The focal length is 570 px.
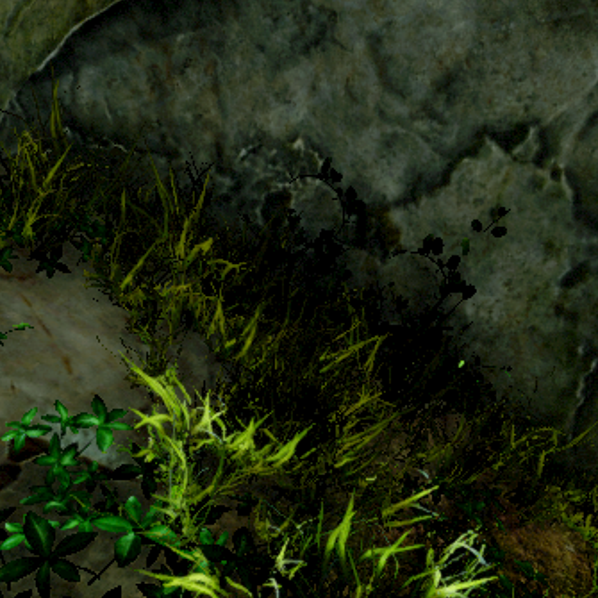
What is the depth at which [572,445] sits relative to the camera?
2.51 meters

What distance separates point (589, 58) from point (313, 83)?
1205 millimetres

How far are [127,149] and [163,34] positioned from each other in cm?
55

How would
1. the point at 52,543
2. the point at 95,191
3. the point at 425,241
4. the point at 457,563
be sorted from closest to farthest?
the point at 52,543
the point at 457,563
the point at 425,241
the point at 95,191

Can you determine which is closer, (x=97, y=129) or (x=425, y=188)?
(x=425, y=188)

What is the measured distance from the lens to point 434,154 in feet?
9.08

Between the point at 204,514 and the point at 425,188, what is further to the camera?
the point at 425,188

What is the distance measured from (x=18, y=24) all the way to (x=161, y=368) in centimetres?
192

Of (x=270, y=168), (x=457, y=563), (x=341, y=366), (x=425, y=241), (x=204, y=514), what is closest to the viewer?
(x=204, y=514)

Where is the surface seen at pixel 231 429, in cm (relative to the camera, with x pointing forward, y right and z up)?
(219, -26, -51)

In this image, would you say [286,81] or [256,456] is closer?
[256,456]

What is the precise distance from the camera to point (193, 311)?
2.60 metres

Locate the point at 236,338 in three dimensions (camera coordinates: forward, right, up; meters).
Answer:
(2.43, -0.26, -0.18)

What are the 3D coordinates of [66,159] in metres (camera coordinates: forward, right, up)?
(3.06, -1.13, 0.66)

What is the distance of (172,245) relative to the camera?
9.50 ft

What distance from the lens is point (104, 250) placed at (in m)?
2.69

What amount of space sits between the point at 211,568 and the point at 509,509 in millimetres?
1423

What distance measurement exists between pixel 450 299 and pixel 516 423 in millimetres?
700

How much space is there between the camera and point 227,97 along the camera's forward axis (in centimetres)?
299

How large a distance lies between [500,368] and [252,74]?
1820 millimetres

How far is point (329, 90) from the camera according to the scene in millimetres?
2834

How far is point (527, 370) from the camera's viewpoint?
267 cm

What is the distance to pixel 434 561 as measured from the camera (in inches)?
77.3
